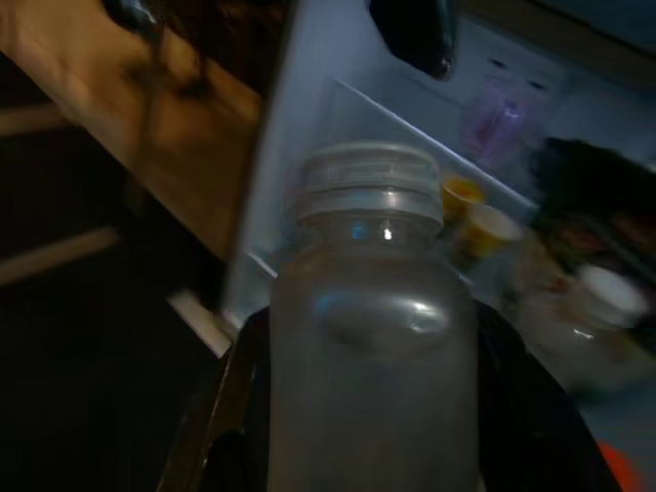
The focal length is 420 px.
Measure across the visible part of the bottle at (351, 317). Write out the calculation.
Physical size ≈ 4.0 cm
Endpoints: (271, 317), (475, 317)
Size in pixels = 475 - 271 = 204 px
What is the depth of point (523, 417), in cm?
6.6
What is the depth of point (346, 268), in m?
0.08
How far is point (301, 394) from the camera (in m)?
0.08
